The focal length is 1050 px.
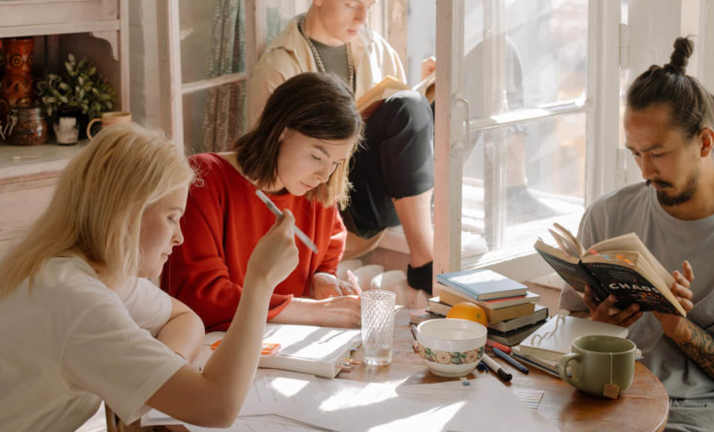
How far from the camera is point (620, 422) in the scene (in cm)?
171

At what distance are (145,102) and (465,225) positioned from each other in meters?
1.38

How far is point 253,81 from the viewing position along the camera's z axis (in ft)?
11.1

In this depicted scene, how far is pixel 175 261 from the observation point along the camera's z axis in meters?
2.22

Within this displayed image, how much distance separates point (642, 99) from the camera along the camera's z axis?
217 cm

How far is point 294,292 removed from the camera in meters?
2.47

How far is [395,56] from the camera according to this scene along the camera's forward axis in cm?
364

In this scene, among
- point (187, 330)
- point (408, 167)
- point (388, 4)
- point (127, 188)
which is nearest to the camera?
point (127, 188)

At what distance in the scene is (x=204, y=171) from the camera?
91.6 inches

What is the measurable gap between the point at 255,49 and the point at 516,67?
37.3 inches

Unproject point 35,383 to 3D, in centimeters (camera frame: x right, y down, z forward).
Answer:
(-49, 26, 161)

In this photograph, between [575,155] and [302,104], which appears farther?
[575,155]

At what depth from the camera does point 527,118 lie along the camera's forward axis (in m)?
3.03

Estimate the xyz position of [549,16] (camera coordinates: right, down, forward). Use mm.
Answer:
(556, -578, 3015)

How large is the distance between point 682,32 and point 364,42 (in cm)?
104

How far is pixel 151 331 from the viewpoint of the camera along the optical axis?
6.46ft

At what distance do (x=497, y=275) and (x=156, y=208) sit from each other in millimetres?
847

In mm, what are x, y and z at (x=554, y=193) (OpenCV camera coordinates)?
(601, -68, 3186)

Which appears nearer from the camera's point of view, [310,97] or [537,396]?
[537,396]

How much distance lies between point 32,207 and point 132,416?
1.69 m

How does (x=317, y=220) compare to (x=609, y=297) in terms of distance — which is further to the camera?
(x=317, y=220)

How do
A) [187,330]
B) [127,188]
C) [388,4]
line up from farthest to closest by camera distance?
[388,4], [187,330], [127,188]

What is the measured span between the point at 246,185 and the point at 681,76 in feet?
3.17
